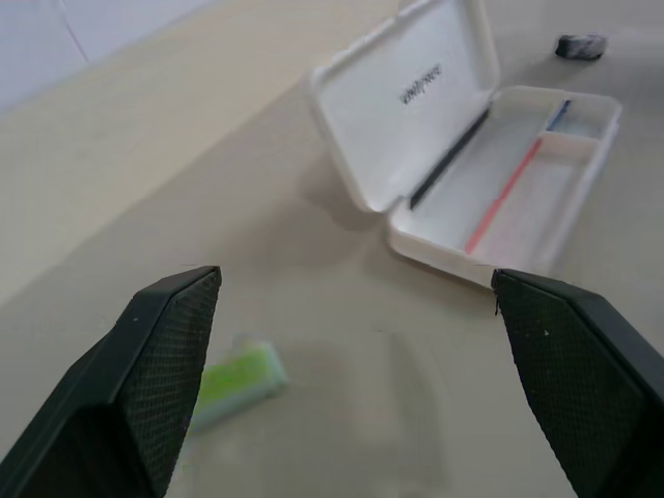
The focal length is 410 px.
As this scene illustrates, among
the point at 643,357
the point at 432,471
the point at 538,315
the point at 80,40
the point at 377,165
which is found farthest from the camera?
the point at 80,40

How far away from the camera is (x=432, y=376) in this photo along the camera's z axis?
184mm

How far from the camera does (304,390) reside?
0.190 m

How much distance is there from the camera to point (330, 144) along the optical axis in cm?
21.0

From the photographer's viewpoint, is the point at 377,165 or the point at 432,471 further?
the point at 377,165

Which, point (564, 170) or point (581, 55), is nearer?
point (564, 170)

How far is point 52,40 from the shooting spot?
21.33 inches

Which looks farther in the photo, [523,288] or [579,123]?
[579,123]

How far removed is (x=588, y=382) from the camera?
67mm

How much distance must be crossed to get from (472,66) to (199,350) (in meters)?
0.311

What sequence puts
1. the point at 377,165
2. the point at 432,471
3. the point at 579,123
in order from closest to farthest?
the point at 432,471 → the point at 377,165 → the point at 579,123

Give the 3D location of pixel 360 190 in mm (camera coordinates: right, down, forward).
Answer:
(16, -33, 223)

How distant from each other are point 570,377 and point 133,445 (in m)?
0.073

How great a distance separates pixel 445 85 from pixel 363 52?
8.9 centimetres

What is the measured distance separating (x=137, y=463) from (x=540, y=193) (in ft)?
0.848

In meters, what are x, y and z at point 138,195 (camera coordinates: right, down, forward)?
(-0.163, -0.047, 0.344)

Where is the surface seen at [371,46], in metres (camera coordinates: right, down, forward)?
(0.023, -0.117, 0.231)

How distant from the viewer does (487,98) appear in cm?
32.3

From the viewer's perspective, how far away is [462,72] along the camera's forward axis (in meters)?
0.303

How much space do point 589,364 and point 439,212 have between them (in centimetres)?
19.5

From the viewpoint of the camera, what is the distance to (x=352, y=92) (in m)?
0.220

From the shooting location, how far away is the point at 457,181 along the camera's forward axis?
27.6 centimetres

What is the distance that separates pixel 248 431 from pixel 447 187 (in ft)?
0.627
